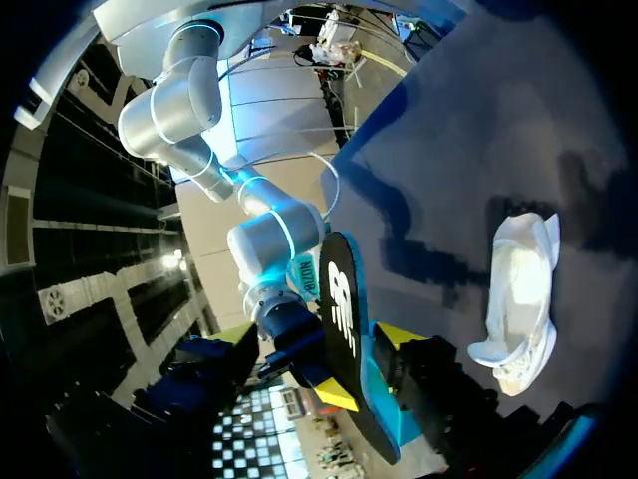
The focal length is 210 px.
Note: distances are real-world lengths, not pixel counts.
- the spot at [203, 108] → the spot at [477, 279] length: 534 mm
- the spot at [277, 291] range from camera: 318 mm
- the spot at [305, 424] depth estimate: 4842 mm
